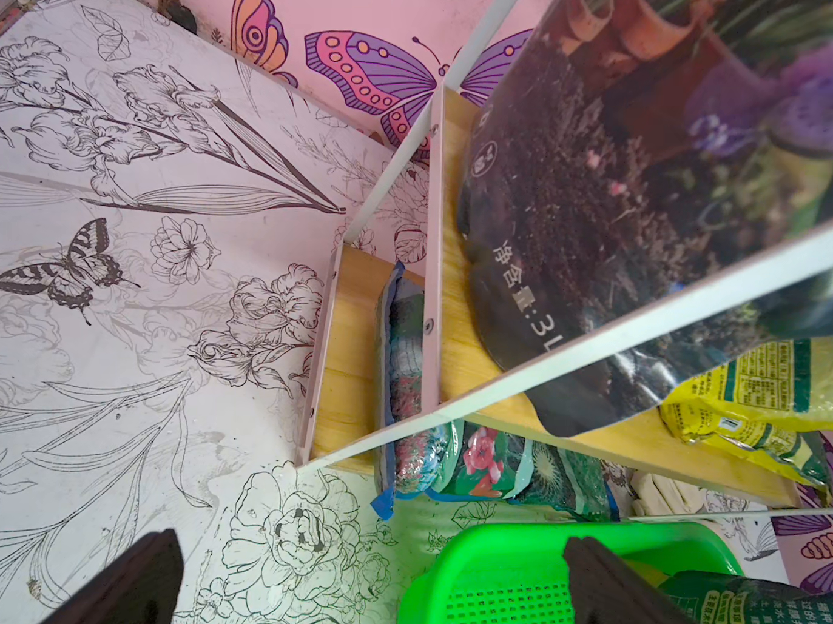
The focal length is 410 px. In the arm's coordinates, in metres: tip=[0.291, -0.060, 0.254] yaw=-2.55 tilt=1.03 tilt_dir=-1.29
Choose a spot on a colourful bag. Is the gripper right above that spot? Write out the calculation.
Colourful bag: pixel (477, 467)
Where the gripper would land: (213, 558)
Gap right in the picture ≈ 0.159 m
Gap up in the picture ≈ 0.054 m
Picture right, in the arm's axes = (cos(yaw), sin(yaw)) = (cos(-2.55), sin(-2.55)) = (-0.830, -0.558)
Picture up, in the arm's axes = (-sin(yaw), cos(yaw)) = (0.558, -0.830)
Move = gap right × picture right + gap up × picture up = 0.159 × (-0.830, -0.558) + 0.054 × (0.558, -0.830) = (-0.102, -0.134) m
Target = tip + move = (0.291, -0.060) + (-0.102, -0.134) = (0.189, -0.194) m
Length of the move = √((-0.102)² + (-0.134)²) = 0.168 m
Lined up (within 0.02 m)? 0.168 ≥ 0.02, so no
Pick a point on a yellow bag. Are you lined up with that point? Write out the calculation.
Yellow bag: pixel (768, 410)
Where the gripper would land: (213, 558)
Gap right in the picture ≈ 0.219 m
Gap up in the picture ≈ 0.061 m
Picture right, in the arm's axes = (cos(yaw), sin(yaw)) = (cos(-2.55), sin(-2.55)) = (-0.830, -0.558)
Picture up, in the arm's axes = (-sin(yaw), cos(yaw)) = (0.558, -0.830)
Move = gap right × picture right + gap up × picture up = 0.219 × (-0.830, -0.558) + 0.061 × (0.558, -0.830) = (-0.148, -0.173) m
Target = tip + move = (0.291, -0.060) + (-0.148, -0.173) = (0.143, -0.233) m
Length of the move = √((-0.148)² + (-0.173)²) = 0.228 m
Lined up (within 0.02 m)? 0.228 ≥ 0.02, so no
